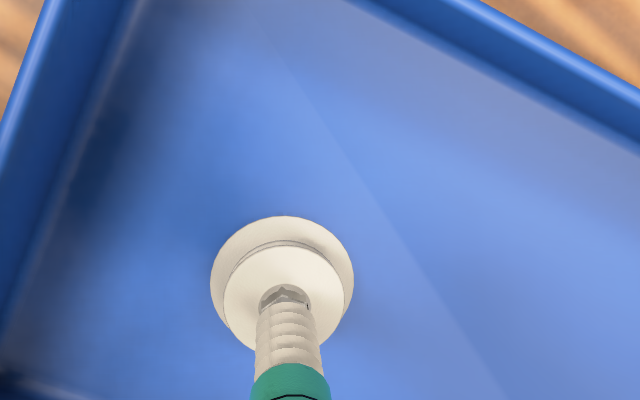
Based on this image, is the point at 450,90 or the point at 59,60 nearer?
the point at 59,60

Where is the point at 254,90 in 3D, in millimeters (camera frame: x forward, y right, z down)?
(170, -19, -31)

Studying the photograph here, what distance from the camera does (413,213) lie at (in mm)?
185

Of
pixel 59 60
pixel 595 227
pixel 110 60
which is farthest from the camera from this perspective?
pixel 595 227

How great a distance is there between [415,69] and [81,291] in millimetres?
120

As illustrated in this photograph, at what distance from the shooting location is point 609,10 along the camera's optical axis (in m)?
0.180

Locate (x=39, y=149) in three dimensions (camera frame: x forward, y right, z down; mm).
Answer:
(141, -66, -12)

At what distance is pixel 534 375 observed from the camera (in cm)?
20.5

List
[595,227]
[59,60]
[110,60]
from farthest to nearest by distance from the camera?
[595,227] > [110,60] > [59,60]

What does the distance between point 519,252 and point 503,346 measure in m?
0.034

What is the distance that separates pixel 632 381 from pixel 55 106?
204mm

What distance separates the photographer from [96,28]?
0.471 ft

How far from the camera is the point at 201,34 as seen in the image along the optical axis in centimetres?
16.5

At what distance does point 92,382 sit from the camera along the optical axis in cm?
19.0

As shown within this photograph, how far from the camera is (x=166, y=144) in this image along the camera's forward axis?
17.2 cm

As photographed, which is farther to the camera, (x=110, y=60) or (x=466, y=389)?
(x=466, y=389)

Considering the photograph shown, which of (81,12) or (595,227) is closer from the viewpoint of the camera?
(81,12)

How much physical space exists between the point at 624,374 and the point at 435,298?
0.076 metres

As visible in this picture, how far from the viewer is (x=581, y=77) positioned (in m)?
0.129

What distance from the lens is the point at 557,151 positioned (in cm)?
18.4

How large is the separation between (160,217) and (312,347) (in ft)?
0.214

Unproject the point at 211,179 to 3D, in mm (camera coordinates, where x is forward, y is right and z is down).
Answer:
(176, -32, -6)

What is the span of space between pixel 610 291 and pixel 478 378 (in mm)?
53
